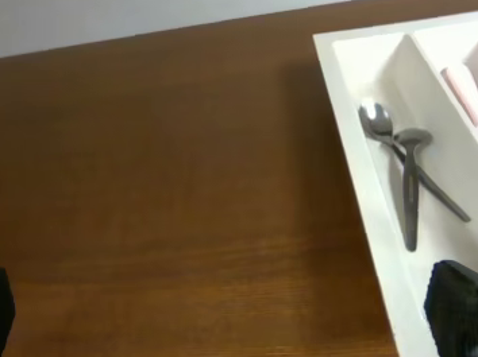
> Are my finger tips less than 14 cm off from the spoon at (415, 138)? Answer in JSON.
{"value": false}
